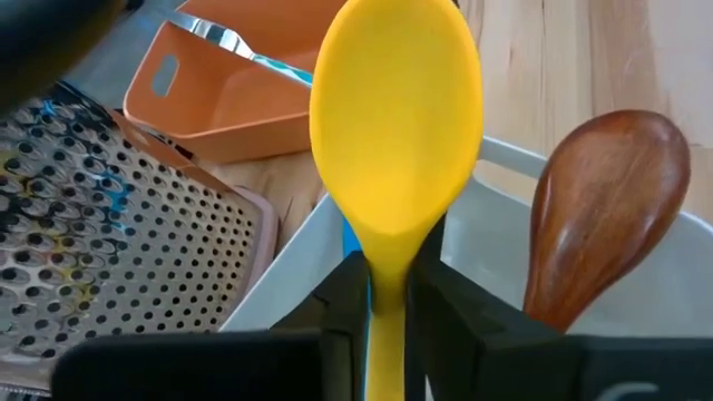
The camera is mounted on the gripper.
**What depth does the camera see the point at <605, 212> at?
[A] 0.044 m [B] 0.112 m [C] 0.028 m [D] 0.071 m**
B

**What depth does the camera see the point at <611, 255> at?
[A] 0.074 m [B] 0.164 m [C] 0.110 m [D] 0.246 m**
C

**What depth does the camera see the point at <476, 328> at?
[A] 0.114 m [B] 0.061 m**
B

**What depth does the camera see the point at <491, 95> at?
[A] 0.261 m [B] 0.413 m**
A

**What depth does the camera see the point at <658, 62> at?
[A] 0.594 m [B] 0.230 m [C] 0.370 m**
B

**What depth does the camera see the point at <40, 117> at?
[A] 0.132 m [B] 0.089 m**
A

